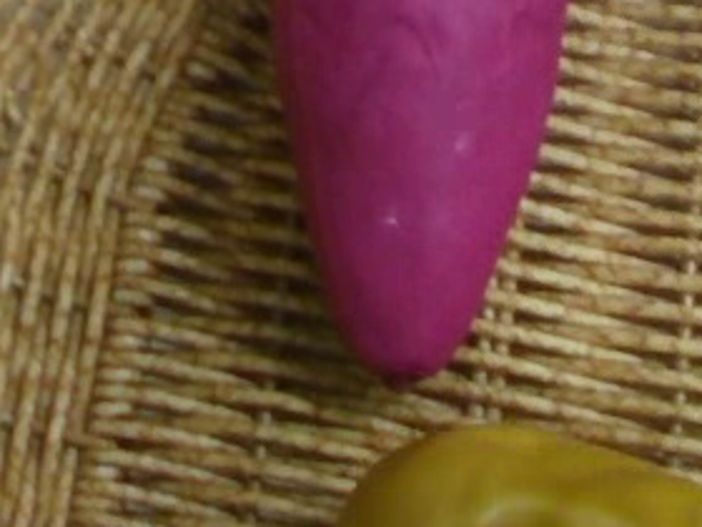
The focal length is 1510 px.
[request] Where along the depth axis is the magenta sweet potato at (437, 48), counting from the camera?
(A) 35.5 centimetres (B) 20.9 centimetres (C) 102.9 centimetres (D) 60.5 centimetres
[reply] (B)
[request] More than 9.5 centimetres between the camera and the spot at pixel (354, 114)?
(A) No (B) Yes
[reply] (B)
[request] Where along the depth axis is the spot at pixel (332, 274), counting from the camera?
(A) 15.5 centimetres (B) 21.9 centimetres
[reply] (B)
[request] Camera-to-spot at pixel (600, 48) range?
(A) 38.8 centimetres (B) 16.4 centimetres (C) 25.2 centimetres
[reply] (C)
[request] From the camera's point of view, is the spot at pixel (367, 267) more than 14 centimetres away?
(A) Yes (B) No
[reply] (A)
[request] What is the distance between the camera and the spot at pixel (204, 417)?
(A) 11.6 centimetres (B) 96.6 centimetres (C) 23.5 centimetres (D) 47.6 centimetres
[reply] (C)
